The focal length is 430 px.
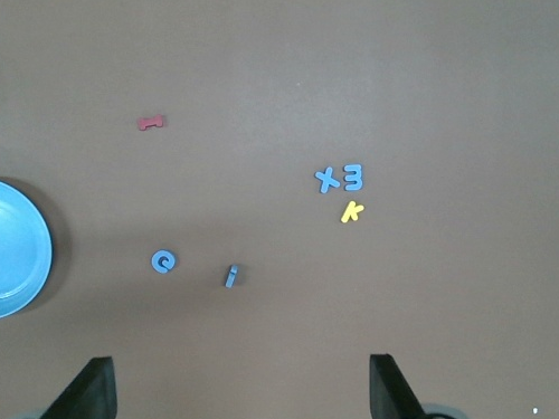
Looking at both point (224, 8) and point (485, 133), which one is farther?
point (485, 133)

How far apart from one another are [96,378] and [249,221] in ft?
1.590

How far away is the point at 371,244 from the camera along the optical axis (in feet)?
2.071

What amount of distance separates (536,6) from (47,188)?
729 mm

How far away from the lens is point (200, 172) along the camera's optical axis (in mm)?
603

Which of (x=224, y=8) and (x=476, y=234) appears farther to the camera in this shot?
(x=476, y=234)

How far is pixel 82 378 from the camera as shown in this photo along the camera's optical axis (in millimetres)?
130

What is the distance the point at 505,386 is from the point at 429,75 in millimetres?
487

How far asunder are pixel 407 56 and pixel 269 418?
566mm

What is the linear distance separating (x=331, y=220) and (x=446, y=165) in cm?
18.4

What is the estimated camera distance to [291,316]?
63.6 centimetres

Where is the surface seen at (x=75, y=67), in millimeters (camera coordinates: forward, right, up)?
(575, -276, 192)

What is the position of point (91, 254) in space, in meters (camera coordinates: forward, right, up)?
(0.606, -0.266, -0.063)

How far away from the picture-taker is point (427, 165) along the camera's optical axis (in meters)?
0.623

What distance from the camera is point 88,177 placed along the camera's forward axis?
0.593m

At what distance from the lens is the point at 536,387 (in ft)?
2.220

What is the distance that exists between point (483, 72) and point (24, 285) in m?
0.712

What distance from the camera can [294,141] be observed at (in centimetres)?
60.7

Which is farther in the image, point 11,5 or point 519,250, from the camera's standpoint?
point 519,250

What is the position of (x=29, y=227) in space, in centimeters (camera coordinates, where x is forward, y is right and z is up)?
(59.0, -34.6, -2.5)

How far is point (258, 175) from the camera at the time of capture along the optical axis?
609 millimetres
